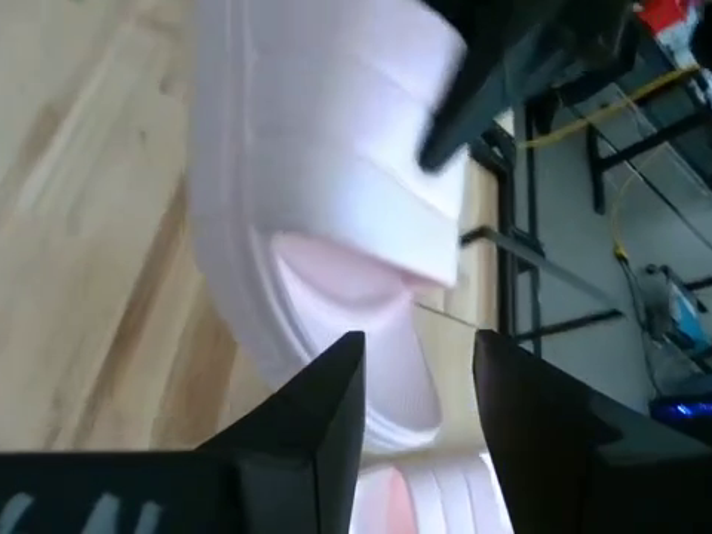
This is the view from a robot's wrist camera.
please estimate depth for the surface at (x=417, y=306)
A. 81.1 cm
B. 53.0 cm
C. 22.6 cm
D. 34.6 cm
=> B.
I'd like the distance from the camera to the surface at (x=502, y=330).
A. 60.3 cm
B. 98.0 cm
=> A.
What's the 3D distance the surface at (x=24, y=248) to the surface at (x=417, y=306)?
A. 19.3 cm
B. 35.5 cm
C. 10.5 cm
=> B.
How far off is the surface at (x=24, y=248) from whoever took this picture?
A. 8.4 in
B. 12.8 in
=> B.
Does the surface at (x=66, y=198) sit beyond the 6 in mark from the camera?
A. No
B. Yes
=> B.
